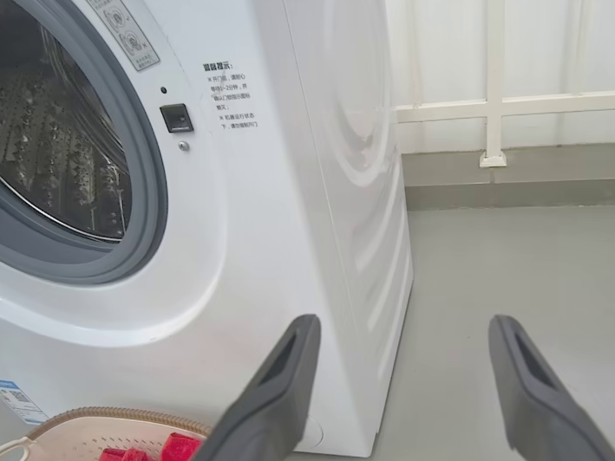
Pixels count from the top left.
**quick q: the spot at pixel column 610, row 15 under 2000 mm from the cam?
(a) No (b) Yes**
(b) Yes

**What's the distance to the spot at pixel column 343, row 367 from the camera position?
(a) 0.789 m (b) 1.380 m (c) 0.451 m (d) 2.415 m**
(c) 0.451 m

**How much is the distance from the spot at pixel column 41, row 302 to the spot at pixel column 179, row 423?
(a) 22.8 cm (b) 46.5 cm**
(a) 22.8 cm

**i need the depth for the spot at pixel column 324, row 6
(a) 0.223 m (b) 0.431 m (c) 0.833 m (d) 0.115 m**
(b) 0.431 m

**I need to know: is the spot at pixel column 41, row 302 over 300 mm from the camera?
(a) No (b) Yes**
(b) Yes

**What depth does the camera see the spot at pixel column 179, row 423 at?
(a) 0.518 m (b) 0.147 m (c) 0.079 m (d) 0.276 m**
(a) 0.518 m

